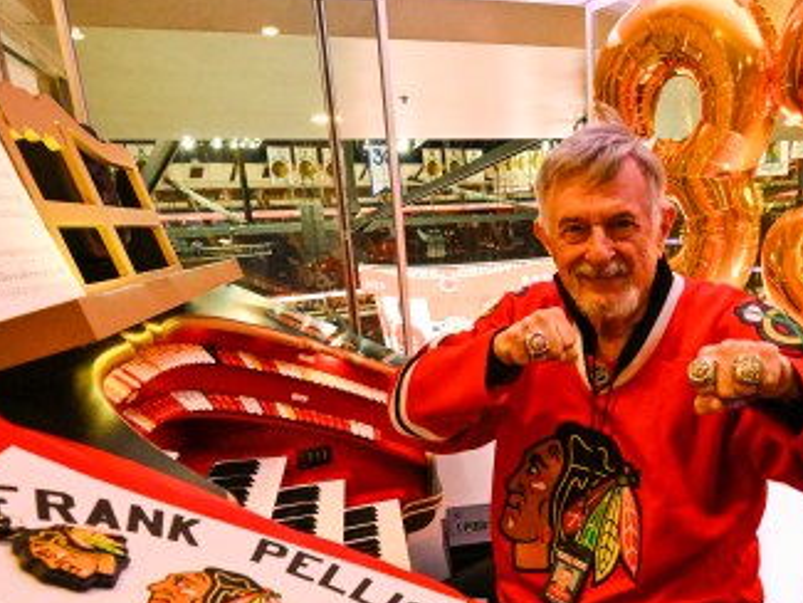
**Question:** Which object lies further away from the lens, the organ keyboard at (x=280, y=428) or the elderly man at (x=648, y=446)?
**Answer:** The organ keyboard

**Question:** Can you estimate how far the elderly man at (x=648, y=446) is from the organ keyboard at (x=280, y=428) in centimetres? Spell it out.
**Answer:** Fifty-one centimetres

